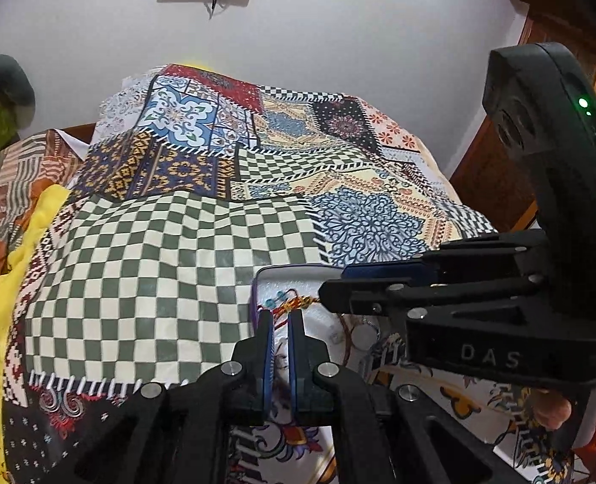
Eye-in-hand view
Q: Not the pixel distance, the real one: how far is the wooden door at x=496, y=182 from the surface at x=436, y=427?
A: Straight line: 2114 mm.
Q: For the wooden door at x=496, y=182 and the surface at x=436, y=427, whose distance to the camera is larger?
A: The wooden door at x=496, y=182 is further.
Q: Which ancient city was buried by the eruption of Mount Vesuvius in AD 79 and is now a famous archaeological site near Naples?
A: The city was Pompeii.
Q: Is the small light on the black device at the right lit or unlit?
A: Lit, glowing green
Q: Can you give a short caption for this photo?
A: A black gripper reaches toward a small container resting on a colourful patchwork-style cover.
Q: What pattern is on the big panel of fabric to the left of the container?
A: It has a checkerboard pattern of dark green-grey and off-white squares.
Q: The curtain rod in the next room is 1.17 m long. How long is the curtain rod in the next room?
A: 1.17 m
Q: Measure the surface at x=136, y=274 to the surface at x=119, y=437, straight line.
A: About 137 mm apart.
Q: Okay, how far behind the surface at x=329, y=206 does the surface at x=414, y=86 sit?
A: It's 1082 mm deeper.
